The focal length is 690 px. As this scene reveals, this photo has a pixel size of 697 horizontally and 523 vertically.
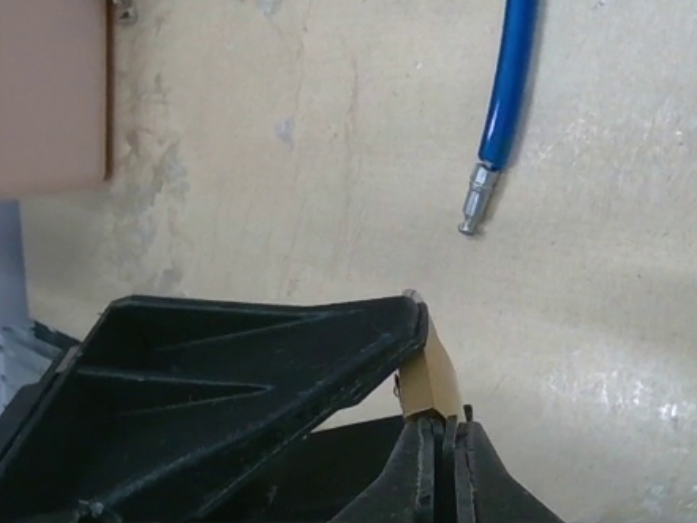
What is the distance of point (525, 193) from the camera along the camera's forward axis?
0.961 ft

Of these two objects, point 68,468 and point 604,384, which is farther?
point 604,384

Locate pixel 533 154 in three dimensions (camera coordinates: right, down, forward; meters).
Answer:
(0.079, -0.046, 0.288)

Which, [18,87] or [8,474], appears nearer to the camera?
[8,474]

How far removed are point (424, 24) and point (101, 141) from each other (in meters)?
0.280

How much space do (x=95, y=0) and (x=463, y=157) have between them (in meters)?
0.296

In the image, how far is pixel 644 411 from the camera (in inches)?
10.40

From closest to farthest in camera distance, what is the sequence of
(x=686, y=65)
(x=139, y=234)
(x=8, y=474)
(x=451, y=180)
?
1. (x=8, y=474)
2. (x=686, y=65)
3. (x=451, y=180)
4. (x=139, y=234)

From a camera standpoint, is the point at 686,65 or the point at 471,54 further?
the point at 471,54

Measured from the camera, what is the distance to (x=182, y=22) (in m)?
0.448

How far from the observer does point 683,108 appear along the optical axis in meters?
0.242

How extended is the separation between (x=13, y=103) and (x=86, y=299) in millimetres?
176

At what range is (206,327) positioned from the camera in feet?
0.591

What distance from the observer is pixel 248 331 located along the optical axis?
177 mm

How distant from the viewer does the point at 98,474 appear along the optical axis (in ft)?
0.521

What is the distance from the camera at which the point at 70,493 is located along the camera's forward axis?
155 mm

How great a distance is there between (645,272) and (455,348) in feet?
0.338

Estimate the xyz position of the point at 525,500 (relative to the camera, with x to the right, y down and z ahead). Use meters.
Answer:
(0.024, 0.033, 0.090)

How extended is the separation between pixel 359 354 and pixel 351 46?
0.776 feet

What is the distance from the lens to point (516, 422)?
1.013ft

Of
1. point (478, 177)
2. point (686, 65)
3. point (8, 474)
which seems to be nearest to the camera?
point (8, 474)

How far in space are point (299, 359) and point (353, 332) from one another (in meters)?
0.014

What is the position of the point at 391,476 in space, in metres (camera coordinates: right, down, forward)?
(0.007, 0.032, 0.102)
